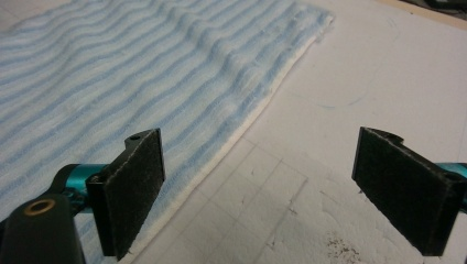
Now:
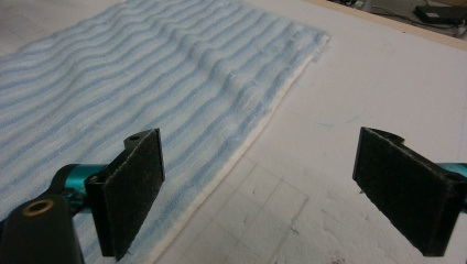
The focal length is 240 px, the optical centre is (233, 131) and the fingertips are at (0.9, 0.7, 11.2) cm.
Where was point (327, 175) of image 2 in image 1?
[327, 157]
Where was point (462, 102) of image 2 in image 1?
out of view
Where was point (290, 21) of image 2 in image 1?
[293, 1]
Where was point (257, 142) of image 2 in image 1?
[256, 123]
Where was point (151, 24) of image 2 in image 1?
[149, 2]
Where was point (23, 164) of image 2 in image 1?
[19, 143]
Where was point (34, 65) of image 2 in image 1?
[28, 43]
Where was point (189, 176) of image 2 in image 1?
[187, 156]
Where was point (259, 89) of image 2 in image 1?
[260, 70]
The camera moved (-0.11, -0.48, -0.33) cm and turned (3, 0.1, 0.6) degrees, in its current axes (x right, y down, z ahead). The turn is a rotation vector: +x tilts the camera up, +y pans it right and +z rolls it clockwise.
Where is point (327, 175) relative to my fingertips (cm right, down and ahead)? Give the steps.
In image 1: (327, 157)
Lens distortion: small
Without the rotation = (327, 157) rotated by (-3, -0.1, -0.6) degrees = (328, 169)
Parallax in y = 169 - 175 = -6 px, too small to triangulate
Depth ≈ 16.1 cm
Right of the camera = (x - centre x) · depth / focal length = (327 - 233) · 16.1 / 240 = 6.3 cm
Down from the camera = (y - centre y) · depth / focal length = (175 - 131) · 16.1 / 240 = 3.0 cm
From the fingertips = (right, down, depth) - fingertips = (6.3, 3.0, 16.1) - (0.9, 0.7, 11.2) = (5.4, 2.3, 4.9) cm
If I closed now, would that point be between the fingertips? no
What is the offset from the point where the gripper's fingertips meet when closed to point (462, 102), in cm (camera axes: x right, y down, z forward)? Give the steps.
In image 1: out of view, so can't triangulate
Depth ≈ 20.9 cm
Right of the camera ≈ 20.1 cm
Down from the camera ≈ -2.5 cm
From the fingertips = (right, down, depth) - fingertips = (20.1, -2.5, 20.9) - (0.9, 0.7, 11.2) = (19.2, -3.2, 9.7) cm
If I closed now, would that point be between the fingertips? no
